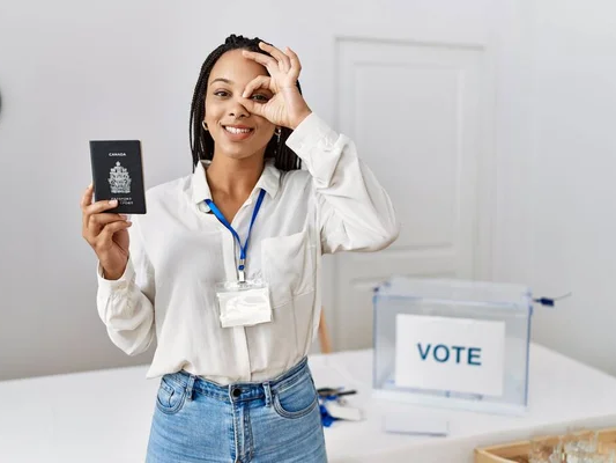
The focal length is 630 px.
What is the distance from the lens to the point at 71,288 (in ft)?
7.68

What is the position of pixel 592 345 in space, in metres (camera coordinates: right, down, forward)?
(1.18, 0.47, 2.63)

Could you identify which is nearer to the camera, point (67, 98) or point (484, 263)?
point (67, 98)

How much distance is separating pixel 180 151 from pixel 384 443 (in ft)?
4.59

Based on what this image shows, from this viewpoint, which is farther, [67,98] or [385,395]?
[67,98]

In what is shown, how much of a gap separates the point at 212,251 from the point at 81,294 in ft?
4.63

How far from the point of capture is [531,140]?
295 centimetres

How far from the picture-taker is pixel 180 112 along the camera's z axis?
2.43 meters

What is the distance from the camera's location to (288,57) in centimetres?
112

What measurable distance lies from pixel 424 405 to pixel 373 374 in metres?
0.18

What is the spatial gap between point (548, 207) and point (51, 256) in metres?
2.11

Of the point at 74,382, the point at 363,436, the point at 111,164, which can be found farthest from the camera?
the point at 74,382

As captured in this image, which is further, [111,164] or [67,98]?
[67,98]

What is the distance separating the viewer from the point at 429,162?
116 inches

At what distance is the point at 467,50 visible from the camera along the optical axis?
9.77 feet

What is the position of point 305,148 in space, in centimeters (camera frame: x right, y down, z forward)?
(0, -14, 107)

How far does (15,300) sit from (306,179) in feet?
5.06

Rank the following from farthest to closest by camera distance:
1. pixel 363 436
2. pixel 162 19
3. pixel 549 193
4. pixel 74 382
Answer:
pixel 549 193 > pixel 162 19 > pixel 74 382 > pixel 363 436

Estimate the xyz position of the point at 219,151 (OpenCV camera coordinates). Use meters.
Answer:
(-0.17, -0.15, 1.19)

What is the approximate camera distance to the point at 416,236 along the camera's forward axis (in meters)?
2.94

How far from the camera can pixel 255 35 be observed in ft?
8.22

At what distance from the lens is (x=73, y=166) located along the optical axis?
2297mm

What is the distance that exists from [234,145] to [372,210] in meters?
0.28
